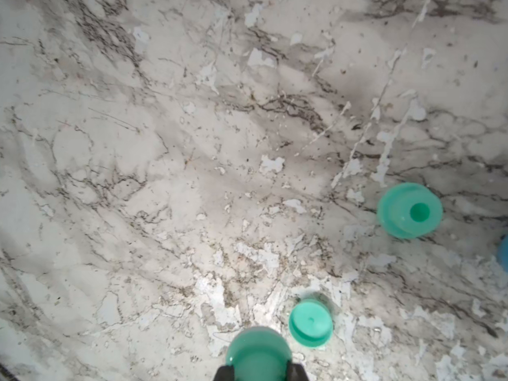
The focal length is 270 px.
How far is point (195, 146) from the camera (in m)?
0.184
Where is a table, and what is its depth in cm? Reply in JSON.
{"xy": [72, 154], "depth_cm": 21.7}
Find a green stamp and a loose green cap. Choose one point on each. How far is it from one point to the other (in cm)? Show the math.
Green stamp: pixel (258, 352), depth ≈ 9.4 cm
Loose green cap: pixel (311, 323), depth ≈ 16.6 cm
Gap across the image ≈ 3.6 cm
Depth gap = 16.6 - 9.4 = 7.2 cm
Straight-line distance = √(gap across the image² + depth gap²) = √(3.6² + 7.2²) = 8.0 cm
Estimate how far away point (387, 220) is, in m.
0.137
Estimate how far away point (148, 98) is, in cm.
19.1
